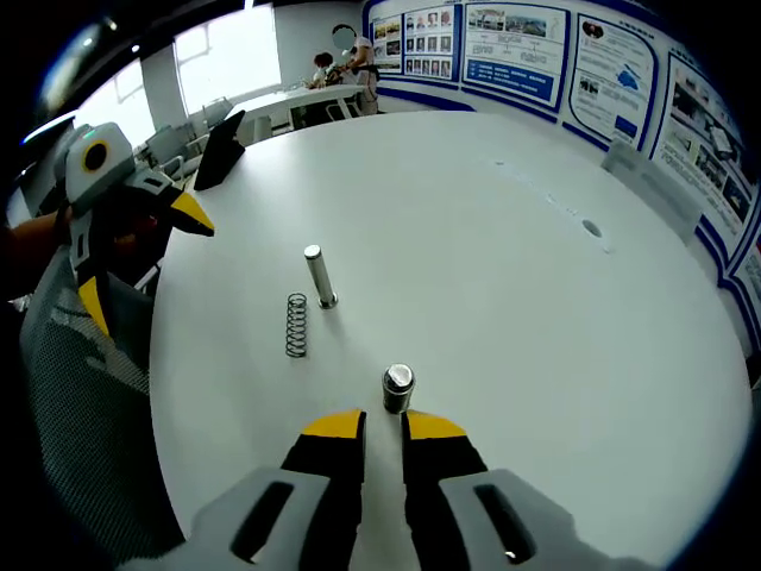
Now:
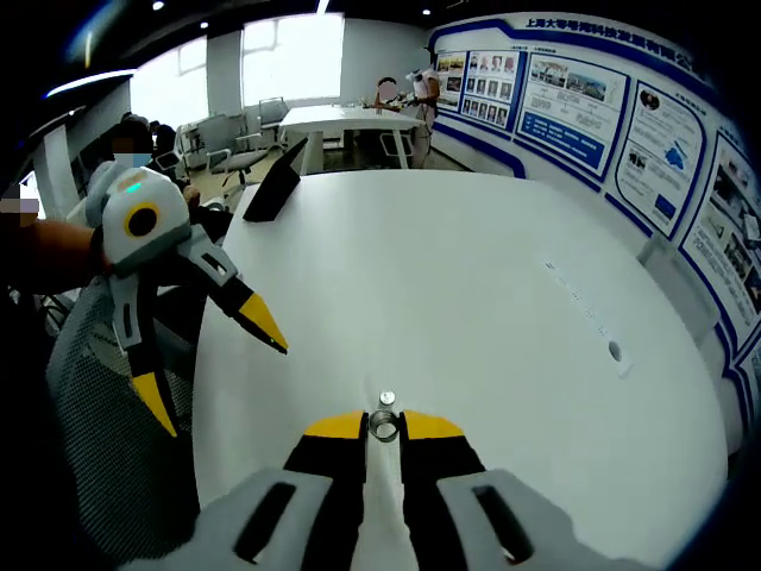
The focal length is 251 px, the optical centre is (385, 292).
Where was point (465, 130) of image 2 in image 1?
[411, 88]
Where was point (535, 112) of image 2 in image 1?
[478, 58]
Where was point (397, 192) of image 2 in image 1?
[337, 135]
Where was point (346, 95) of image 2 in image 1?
[288, 80]
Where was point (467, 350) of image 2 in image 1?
[417, 230]
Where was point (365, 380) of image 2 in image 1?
[307, 273]
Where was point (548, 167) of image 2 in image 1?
[501, 107]
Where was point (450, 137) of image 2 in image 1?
[397, 98]
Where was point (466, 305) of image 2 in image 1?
[411, 197]
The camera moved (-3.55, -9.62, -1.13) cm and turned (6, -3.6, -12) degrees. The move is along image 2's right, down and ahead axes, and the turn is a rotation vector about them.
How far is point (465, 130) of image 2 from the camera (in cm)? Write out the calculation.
In image 1: (411, 88)
Lens distortion: too large to triangulate
Depth ≈ 277.3 cm
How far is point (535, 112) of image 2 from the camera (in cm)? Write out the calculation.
In image 1: (478, 58)
Lens distortion: too large to triangulate
Depth ≈ 165.4 cm
